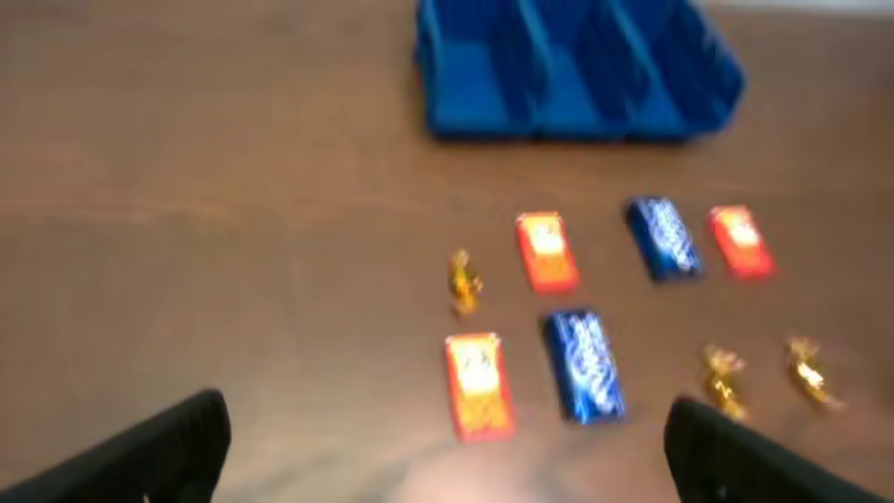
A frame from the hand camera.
Question: Robot, is the gold candy located at (x=467, y=284) under 60 centimeters from your finger tips? Return a boolean.
Answer: true

Question: Is the blue tray located at (x=523, y=70) within 4 centimeters of the gripper's line of approach? Return a boolean.
Answer: false

Question: Give the lateral move that would center the gripper on the orange box located at (x=479, y=389).
Answer: The arm's lateral step to align the jaws with the orange box located at (x=479, y=389) is 1.8 centimeters right.

Question: Question for the scene: gripper goes 93 centimeters ahead in its facing direction — is the blue tray located at (x=523, y=70) still beyond it? Return a boolean.
Answer: false

Question: In the direction the gripper is pointing, how far off is the orange box located at (x=479, y=389)?
Answer: To be level with the orange box located at (x=479, y=389), the gripper must still advance 16.5 centimeters.

